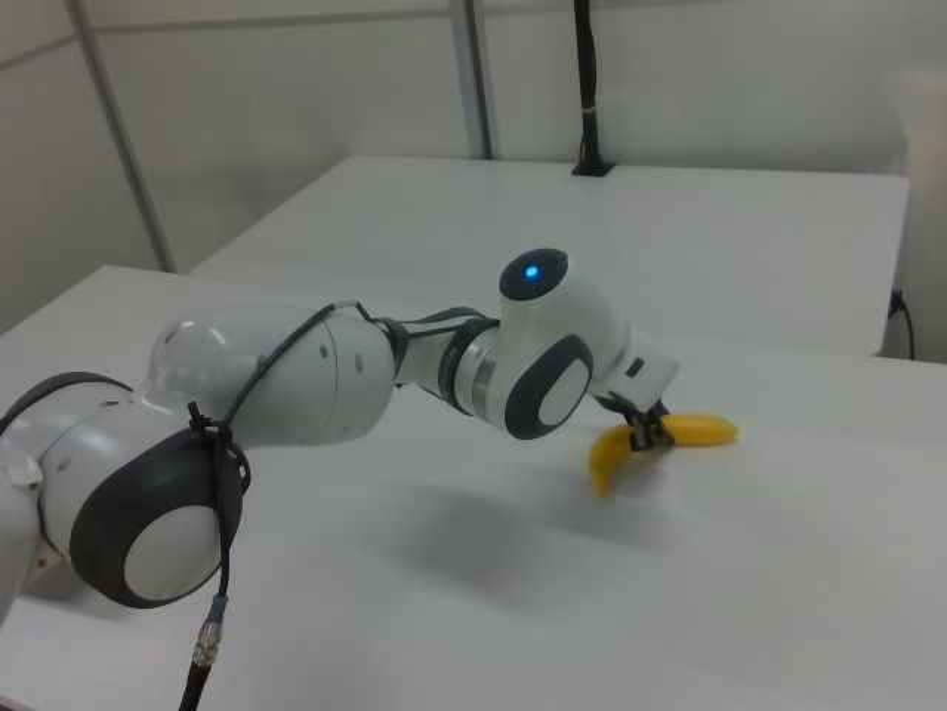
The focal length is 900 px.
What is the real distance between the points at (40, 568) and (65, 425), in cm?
9.5
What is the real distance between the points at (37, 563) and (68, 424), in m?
0.094
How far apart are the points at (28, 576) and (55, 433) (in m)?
0.096
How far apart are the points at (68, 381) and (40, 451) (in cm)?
7.6
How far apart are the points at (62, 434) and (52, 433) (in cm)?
1.0
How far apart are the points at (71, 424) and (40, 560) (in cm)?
9.2
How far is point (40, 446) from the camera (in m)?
0.597
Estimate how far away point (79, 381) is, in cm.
65.7
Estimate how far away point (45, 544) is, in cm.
59.4
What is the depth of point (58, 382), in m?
0.656
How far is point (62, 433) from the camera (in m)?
0.596
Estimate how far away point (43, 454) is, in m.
0.592
